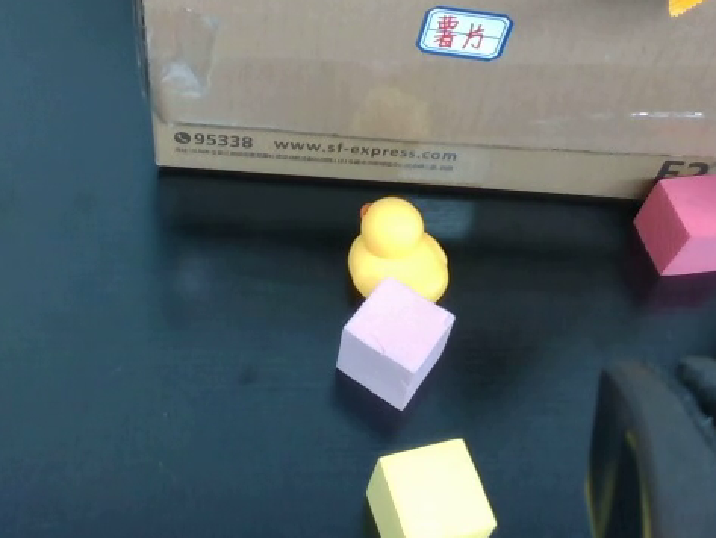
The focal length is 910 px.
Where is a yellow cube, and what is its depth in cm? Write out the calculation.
Pixel: (432, 496)
Edges: (371, 515), (483, 488)
Size in the image = √((483 - 371)² + (515 - 488)²) = 115 px
True size ≈ 4.8 cm
Depth = focal length × true size / size in the image = 910 × 4.8 / 115 = 38.0 cm
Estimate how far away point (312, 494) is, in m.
0.389
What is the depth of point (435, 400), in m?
0.422
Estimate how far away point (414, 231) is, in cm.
44.0
